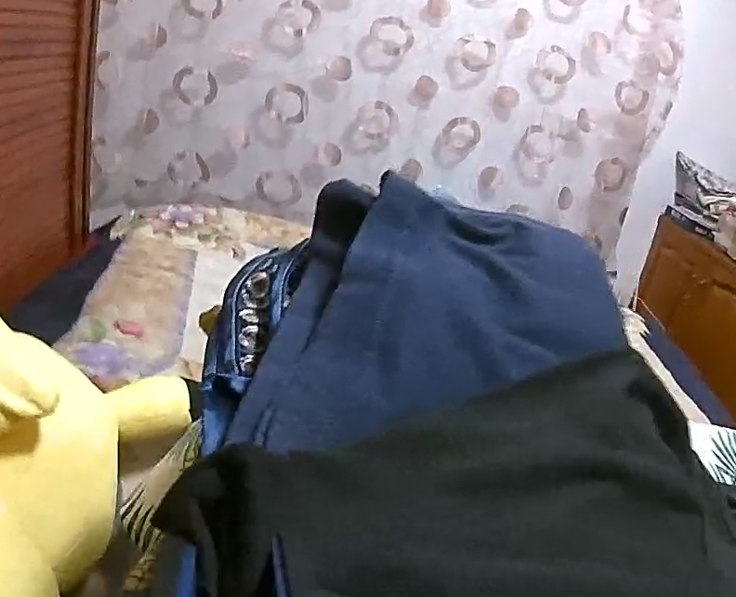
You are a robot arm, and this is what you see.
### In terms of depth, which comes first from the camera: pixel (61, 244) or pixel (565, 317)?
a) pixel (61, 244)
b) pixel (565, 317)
b)

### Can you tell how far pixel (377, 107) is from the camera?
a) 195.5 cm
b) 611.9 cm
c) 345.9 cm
a)

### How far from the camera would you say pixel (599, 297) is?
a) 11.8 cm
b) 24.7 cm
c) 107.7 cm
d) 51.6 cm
b)

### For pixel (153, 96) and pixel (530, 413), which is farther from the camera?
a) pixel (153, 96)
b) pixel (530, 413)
a)

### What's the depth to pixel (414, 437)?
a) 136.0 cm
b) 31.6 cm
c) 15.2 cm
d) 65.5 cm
c)

